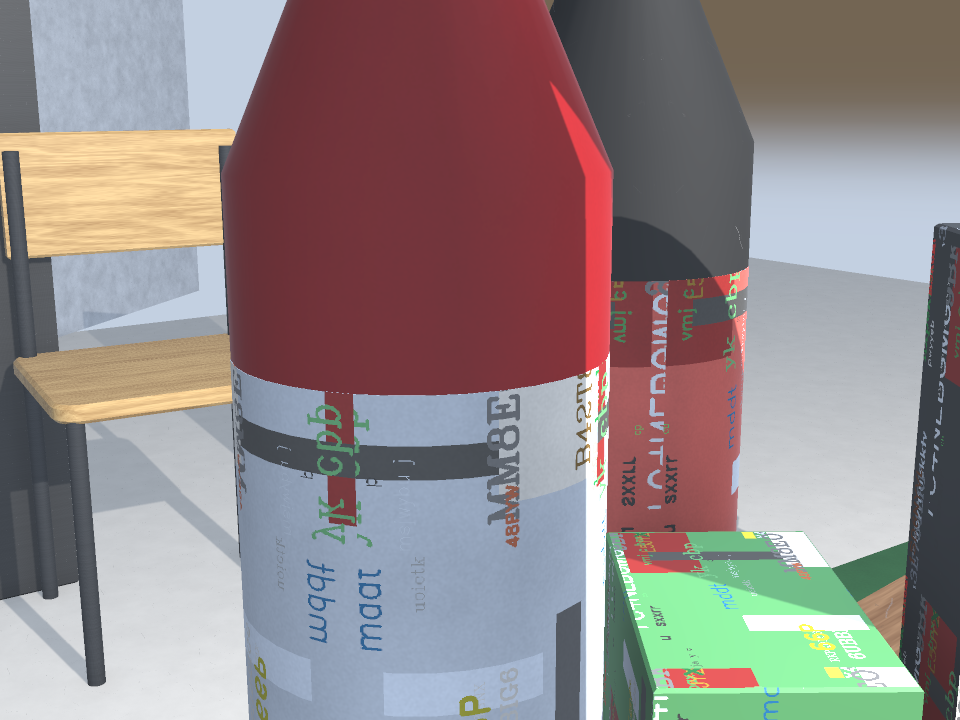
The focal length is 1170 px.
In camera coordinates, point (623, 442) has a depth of 0.328 meters.
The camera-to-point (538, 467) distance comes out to 0.212 meters.
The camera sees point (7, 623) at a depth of 2.081 meters.
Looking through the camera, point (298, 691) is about 0.222 meters away.
